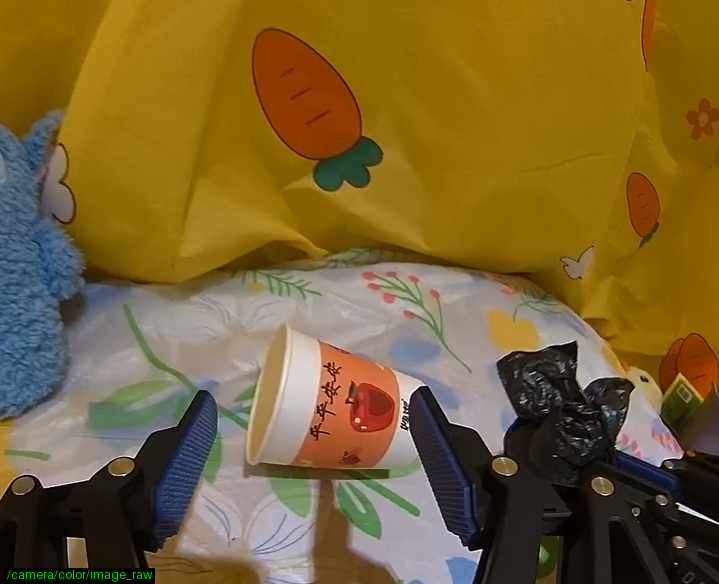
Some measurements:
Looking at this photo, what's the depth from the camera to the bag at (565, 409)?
14.2 cm.
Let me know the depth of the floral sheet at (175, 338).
21.1 cm.
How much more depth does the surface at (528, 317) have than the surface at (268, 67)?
13.8 cm.
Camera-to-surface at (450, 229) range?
35.7 cm.
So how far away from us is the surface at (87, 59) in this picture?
12.8 cm.
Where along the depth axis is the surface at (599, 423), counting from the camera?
13.3 cm.
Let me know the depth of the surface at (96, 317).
19.4 cm.
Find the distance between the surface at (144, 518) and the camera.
5.5 cm.
